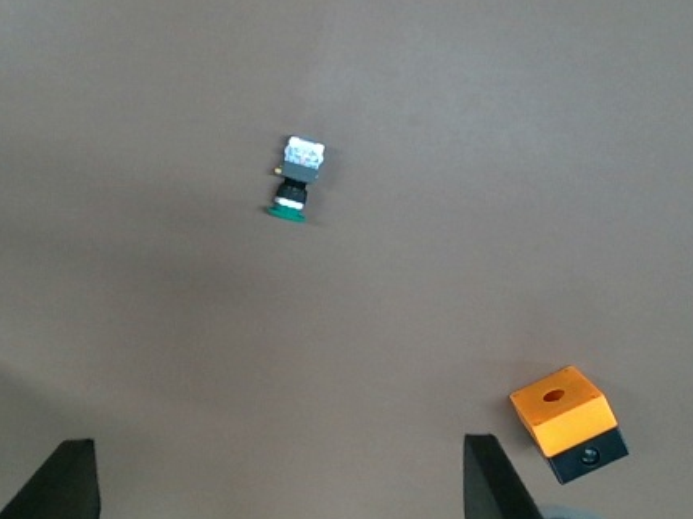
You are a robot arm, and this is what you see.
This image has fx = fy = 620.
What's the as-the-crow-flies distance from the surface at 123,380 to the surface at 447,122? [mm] It's about 416mm.
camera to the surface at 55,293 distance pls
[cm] Somewhere near 61.5cm.
